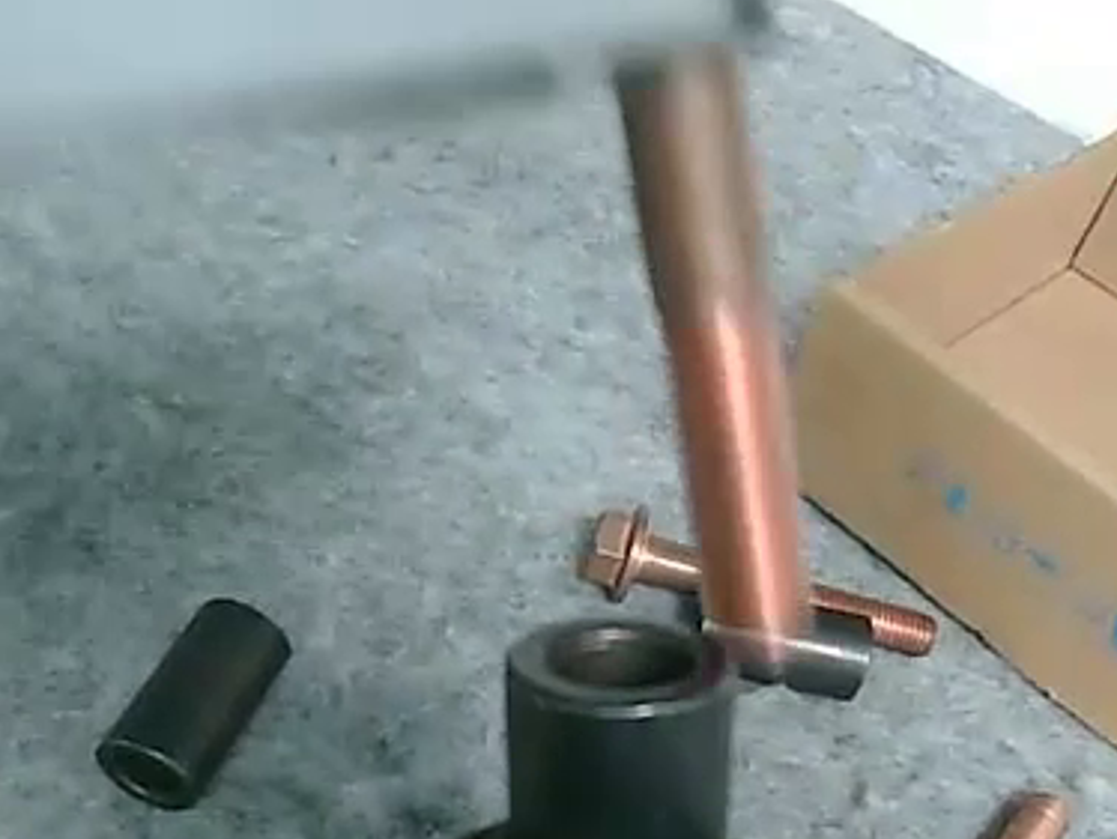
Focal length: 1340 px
What is the length of the loose sleeve @ x=195, y=703 at its widest or tallest, whichever is longer? No need to be exact.
38 millimeters
How much is the distance from the loose sleeve @ x=195, y=703 to the black sleeve @ x=610, y=834? No need to be exact.
139 millimeters
Does the loose sleeve @ x=195, y=703 measure wider than 38 millimeters across? Answer yes or no.
no
Hey, which is nearer the camera, the loose sleeve @ x=195, y=703 or the black sleeve @ x=610, y=834?
the black sleeve
